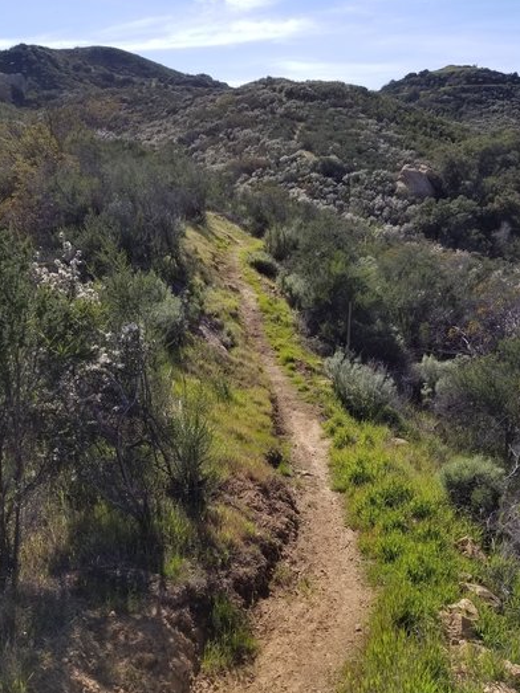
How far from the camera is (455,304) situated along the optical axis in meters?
20.7

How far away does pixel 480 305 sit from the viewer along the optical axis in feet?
66.3

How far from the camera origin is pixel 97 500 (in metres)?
6.98

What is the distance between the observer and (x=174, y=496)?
24.7 ft

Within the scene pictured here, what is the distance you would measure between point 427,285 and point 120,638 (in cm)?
1800

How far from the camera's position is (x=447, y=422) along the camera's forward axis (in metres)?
13.7

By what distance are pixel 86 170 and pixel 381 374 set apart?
1103 cm

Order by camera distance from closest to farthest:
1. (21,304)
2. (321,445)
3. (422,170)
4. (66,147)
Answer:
(21,304) < (321,445) < (66,147) < (422,170)

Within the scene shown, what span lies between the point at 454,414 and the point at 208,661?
364 inches

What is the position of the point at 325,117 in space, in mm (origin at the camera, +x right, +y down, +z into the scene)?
(5158, -17994, 50614)

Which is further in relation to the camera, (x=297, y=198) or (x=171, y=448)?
(x=297, y=198)

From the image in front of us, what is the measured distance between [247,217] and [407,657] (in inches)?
1009

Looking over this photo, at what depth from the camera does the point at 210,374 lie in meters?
12.4

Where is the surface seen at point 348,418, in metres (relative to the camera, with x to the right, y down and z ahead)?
(1.72, 1.39, 12.43)

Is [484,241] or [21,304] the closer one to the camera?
[21,304]

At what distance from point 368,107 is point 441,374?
145 feet

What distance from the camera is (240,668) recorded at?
586cm

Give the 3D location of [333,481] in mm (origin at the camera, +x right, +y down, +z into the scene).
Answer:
(1127, 2072, 9774)

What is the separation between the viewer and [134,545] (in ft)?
21.1

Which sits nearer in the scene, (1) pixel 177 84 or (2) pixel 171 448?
(2) pixel 171 448

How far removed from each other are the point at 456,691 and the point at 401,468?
17.7 ft

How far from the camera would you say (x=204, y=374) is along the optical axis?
12288 millimetres

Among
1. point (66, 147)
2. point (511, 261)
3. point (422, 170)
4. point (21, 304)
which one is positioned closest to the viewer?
point (21, 304)
